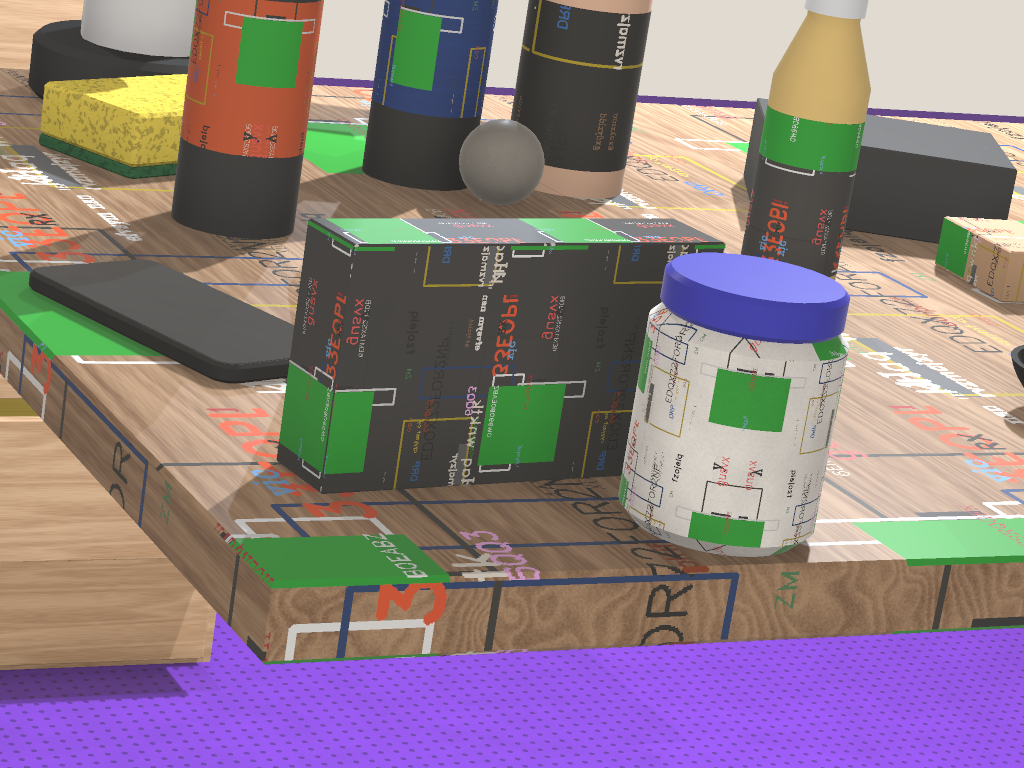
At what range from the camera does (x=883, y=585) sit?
1.042 metres

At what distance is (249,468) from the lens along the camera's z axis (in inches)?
40.65

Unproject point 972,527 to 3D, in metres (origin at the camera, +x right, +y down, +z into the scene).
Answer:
(0.178, 0.055, 1.094)

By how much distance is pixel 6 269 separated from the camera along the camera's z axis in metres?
1.238

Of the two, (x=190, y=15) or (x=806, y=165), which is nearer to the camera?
(x=806, y=165)

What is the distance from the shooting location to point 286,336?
46.23 inches

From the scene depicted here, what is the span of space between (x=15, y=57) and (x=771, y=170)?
4.392 ft

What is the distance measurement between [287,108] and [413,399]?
0.352m

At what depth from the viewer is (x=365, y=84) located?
614.0 cm

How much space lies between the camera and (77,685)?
112.89 inches

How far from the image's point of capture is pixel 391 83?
4.925ft

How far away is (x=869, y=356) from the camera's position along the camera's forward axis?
4.321 feet

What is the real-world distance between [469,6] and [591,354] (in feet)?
1.530

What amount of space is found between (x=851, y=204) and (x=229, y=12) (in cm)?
40.9

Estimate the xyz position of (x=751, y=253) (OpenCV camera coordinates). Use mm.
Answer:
(118, -64, 1391)

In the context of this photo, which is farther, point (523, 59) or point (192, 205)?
point (523, 59)

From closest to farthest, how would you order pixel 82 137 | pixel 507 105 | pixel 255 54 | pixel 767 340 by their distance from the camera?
pixel 767 340 < pixel 255 54 < pixel 82 137 < pixel 507 105
